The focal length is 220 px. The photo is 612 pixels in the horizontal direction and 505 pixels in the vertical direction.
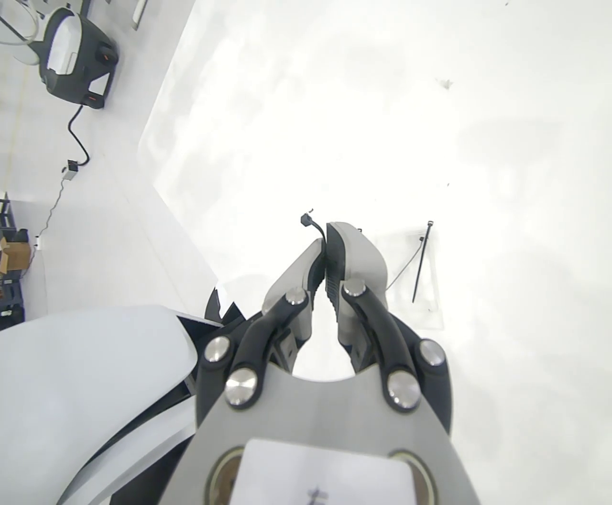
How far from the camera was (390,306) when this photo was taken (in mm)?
242

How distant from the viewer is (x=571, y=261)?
179 mm

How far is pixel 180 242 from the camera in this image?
1599mm

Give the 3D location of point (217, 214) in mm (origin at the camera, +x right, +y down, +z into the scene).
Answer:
(-187, -38, 374)

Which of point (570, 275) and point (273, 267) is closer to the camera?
point (570, 275)

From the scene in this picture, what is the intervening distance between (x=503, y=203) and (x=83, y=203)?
341.3 cm

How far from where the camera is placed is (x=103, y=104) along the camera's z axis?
6.704 feet

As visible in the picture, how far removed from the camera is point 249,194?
0.342m

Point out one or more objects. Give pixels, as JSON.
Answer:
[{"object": "thin black zip tie", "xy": [306, 220]}]

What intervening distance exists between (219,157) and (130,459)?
1.408ft

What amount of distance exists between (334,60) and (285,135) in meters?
0.114

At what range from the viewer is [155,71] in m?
1.689

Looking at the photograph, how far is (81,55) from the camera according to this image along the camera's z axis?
1.751 metres

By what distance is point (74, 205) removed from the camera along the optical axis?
2.346 meters

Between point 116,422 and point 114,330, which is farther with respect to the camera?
point 114,330

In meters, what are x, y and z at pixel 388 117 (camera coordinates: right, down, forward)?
(0.076, -0.139, 0.249)

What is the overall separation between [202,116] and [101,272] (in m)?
2.622
